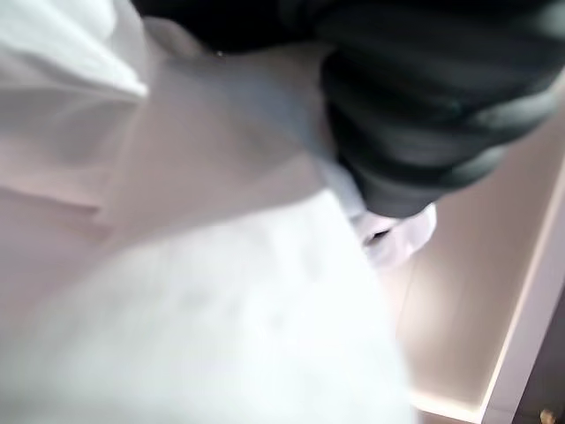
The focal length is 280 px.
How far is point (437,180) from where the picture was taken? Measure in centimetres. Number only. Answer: 6.9
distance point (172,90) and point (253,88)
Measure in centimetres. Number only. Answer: 2.2
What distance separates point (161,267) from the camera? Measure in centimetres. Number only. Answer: 6.3
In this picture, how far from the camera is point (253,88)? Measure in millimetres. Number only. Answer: 71
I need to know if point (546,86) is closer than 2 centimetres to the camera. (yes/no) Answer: no
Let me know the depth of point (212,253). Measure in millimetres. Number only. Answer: 66
